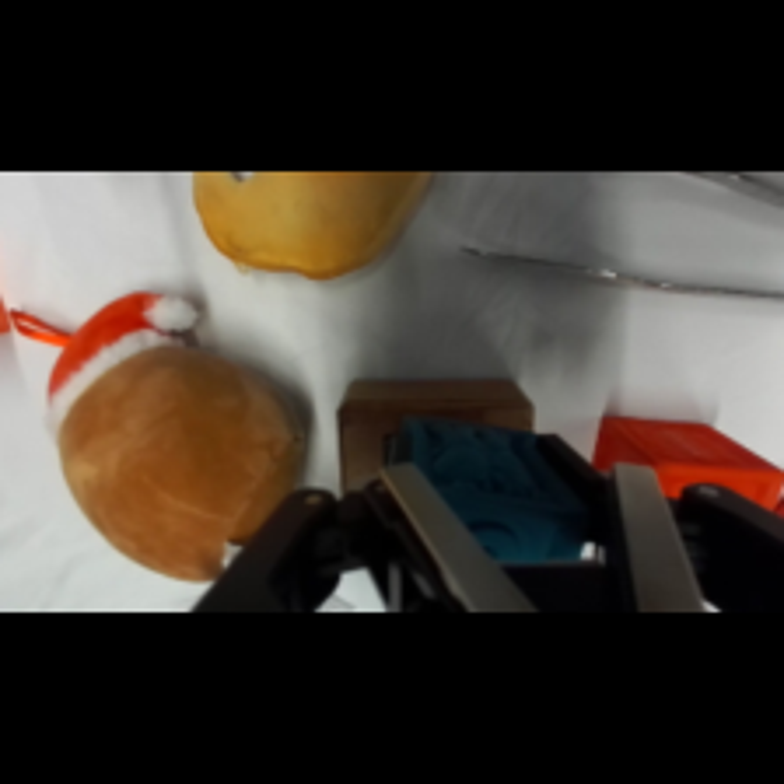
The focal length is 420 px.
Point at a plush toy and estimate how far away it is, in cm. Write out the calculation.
Location: (313, 225)
Edges: (204, 225), (400, 225)
Apparent size = 400 − 204 = 196 px
Real size ≈ 8.3 cm
Depth = focal length × real size / apparent size = 420 × 8.3 / 196 = 17.8 cm
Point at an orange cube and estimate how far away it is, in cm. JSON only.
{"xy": [680, 456], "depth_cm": 18.9}
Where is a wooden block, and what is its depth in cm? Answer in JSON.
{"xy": [372, 411], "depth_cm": 19.3}
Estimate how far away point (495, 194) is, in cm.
19.6
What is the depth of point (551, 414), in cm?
23.0
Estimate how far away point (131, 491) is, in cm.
16.5
